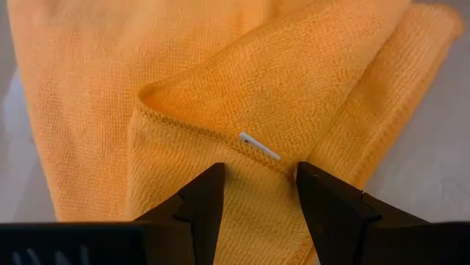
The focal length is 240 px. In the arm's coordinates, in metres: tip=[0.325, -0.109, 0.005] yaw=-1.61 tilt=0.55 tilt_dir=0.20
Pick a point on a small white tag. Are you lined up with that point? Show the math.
Small white tag: pixel (259, 146)
Going straight down, the gripper lands at: (259, 176)
Gap right in the picture: about 0.000 m
Gap up in the picture: about 0.013 m
Picture right, in the arm's axes = (cos(yaw), sin(yaw)) = (cos(-1.61), sin(-1.61)) = (-0.039, -0.999)
Picture up, in the arm's axes = (-sin(yaw), cos(yaw)) = (0.999, -0.039)
Move = gap right * picture right + gap up * picture up = 0.000 * (-0.039, -0.999) + 0.013 * (0.999, -0.039) = (0.013, -0.001) m
Target = tip + move = (0.325, -0.109) + (0.013, -0.001) = (0.338, -0.110) m
Length of the move = sqrt(0.013^2 + (-0.001)^2) = 0.013 m
Lined up (within 0.02 m)? 0.013 < 0.02, so yes
